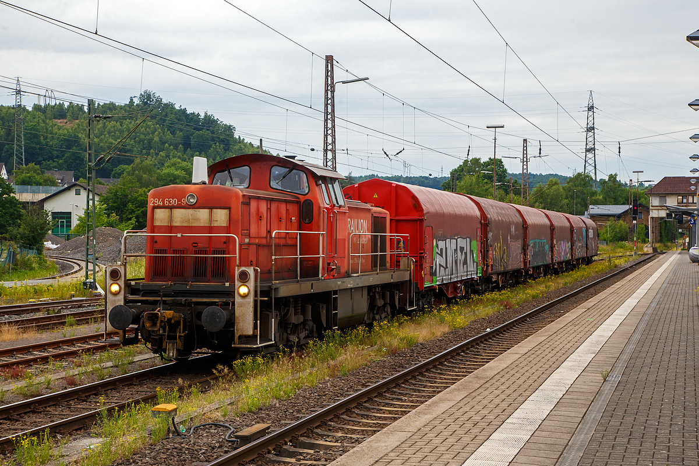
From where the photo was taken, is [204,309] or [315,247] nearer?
[204,309]

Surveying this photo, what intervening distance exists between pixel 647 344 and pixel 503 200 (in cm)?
6843

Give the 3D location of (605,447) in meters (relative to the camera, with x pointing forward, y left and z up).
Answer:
(5.84, -2.57, -2.15)

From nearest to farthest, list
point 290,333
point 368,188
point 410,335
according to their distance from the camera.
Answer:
point 290,333 < point 410,335 < point 368,188

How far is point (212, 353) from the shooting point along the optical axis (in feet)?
37.9

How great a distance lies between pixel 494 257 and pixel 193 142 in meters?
64.8

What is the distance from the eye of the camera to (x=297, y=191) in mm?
11281

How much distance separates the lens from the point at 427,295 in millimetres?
17797

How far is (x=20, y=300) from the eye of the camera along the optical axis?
21641 mm

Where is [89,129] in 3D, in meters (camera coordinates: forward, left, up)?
(22.61, 10.09, 4.04)

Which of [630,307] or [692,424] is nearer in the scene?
[692,424]

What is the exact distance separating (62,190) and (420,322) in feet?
226

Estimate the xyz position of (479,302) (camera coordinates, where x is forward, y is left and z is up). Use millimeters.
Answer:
(20984, -4678, -2491)

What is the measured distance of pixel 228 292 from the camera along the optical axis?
933cm

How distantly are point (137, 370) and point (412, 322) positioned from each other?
7.75m

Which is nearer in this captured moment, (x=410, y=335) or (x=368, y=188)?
(x=410, y=335)

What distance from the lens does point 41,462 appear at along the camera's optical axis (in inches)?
225

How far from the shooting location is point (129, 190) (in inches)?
2756

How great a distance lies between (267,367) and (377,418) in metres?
2.88

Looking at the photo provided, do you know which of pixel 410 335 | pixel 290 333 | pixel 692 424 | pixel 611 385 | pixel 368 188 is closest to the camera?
pixel 692 424

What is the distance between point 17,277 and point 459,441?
109ft

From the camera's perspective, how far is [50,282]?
98.6 feet

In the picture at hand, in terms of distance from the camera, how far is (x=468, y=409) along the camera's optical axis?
24.2 feet
